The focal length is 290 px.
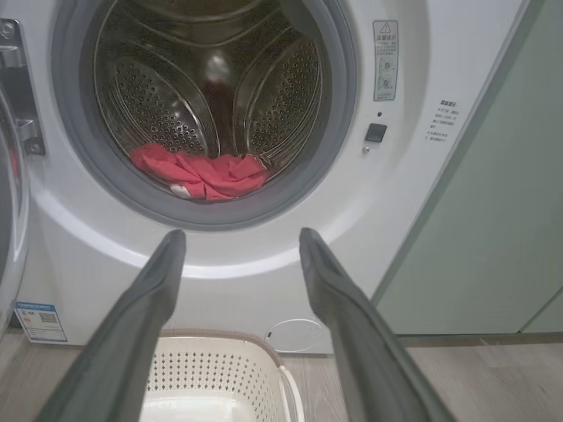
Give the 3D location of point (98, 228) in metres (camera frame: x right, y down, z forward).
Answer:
(-0.268, 0.026, 0.395)

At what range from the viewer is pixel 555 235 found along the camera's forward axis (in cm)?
55.2

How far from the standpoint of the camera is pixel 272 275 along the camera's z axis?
47.0cm

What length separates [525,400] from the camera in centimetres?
68.3

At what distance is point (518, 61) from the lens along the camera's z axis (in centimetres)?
36.1

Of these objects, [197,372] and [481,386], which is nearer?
[197,372]

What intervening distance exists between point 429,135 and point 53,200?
49.9cm

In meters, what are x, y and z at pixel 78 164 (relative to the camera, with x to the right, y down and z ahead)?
(-0.260, -0.060, 0.345)

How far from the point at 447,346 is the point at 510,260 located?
332 millimetres

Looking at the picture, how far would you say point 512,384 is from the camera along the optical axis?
711 millimetres

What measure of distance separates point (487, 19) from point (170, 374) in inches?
26.26

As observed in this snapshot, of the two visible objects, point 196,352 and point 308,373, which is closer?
point 196,352

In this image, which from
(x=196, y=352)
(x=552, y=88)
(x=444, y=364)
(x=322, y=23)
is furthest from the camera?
(x=444, y=364)

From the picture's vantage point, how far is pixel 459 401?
641 mm

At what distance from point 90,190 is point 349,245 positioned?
0.382 meters

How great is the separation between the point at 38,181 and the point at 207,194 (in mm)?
230

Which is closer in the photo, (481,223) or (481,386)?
(481,223)

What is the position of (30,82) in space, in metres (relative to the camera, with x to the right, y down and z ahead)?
(-0.272, -0.142, 0.284)

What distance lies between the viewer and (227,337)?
471mm

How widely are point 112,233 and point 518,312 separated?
860 millimetres

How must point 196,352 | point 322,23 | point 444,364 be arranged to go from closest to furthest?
1. point 322,23
2. point 196,352
3. point 444,364

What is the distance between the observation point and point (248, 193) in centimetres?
45.2

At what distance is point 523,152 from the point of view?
1.424 ft
